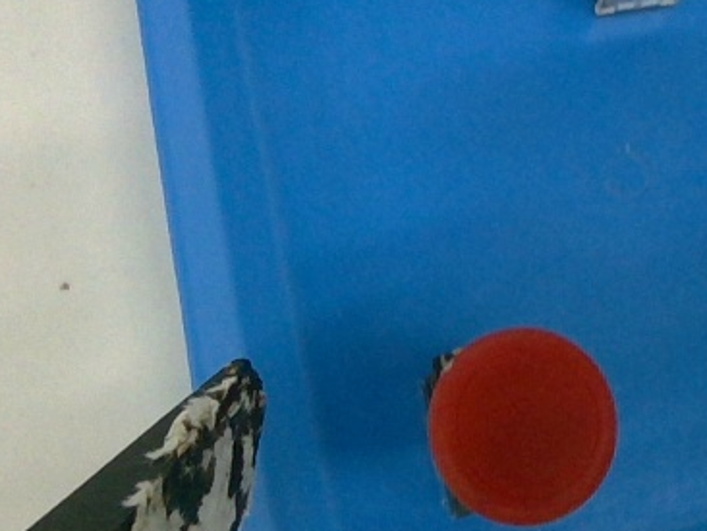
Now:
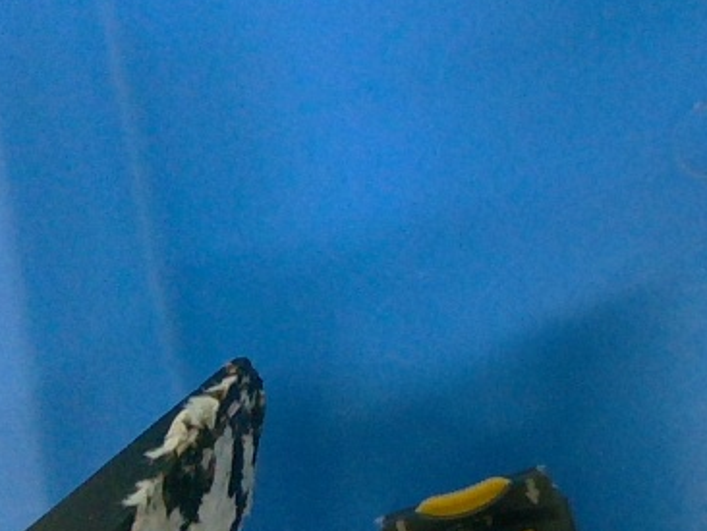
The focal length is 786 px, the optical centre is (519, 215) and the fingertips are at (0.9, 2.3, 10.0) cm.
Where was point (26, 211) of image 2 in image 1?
[223, 201]
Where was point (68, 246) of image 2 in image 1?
[241, 226]
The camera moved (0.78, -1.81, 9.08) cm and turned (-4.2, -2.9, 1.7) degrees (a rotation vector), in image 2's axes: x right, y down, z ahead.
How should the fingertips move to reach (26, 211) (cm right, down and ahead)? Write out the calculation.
Same point in image 1: (223, 201)
Lens distortion: small
With the camera's turn undone = (223, 201) rotated by (4.2, 2.9, -1.7) degrees = (266, 152)
Shift in x = 266 - 26 = 240 px
Pixels from centre = 266 - 519 = -253 px
Depth = (focal length × move right - pixels from centre × move ahead) / shift = (786 × 0.78 - (-253) × 9.08) / 240 = (613.08 - (-2297.24)) / 240 = 2910.32 / 240 = 12.1 cm
Right of the camera = (x - centre x) × depth / focal length = (26 - 519) × 12.1 / 786 = -7.6 cm
Down from the camera = (y - centre y) × depth / focal length = (211 - 215) × 12.1 / 786 = -0.1 cm
From the fingertips = (right, down, depth) - fingertips = (-7.6, -0.1, 12.1) - (0.9, 2.3, 10.0) = (-8.5, -2.4, 2.1) cm
Between the fingers? no
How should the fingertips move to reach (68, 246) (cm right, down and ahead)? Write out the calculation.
Same point in image 1: (241, 226)
Lens distortion: small
With the camera's turn undone = (241, 226) rotated by (4.2, 2.9, -1.7) degrees = (284, 176)
Shift in x = 284 - 68 = 216 px
Pixels from centre = 284 - 519 = -235 px
Depth = (focal length × move right - pixels from centre × move ahead) / shift = (786 × 0.78 - (-235) × 9.08) / 216 = (613.08 - (-2133.8)) / 216 = 2746.88 / 216 = 12.7 cm
Right of the camera = (x - centre x) × depth / focal length = (68 - 519) × 12.7 / 786 = -7.3 cm
Down from the camera = (y - centre y) × depth / focal length = (246 - 215) × 12.7 / 786 = 0.5 cm
From the fingertips = (right, down, depth) - fingertips = (-7.3, 0.5, 12.7) - (0.9, 2.3, 10.0) = (-8.2, -1.8, 2.7) cm
Between the fingers? no
